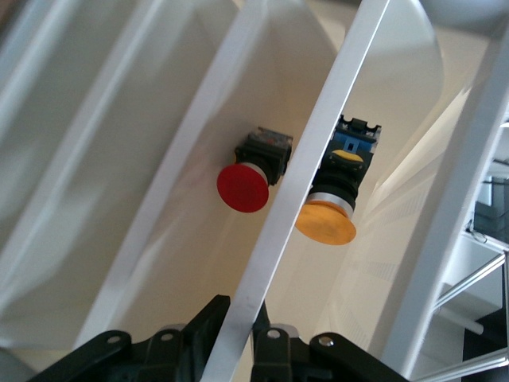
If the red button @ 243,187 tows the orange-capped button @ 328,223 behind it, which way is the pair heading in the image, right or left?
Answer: left
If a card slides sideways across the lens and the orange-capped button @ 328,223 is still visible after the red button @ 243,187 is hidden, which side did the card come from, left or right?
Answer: left
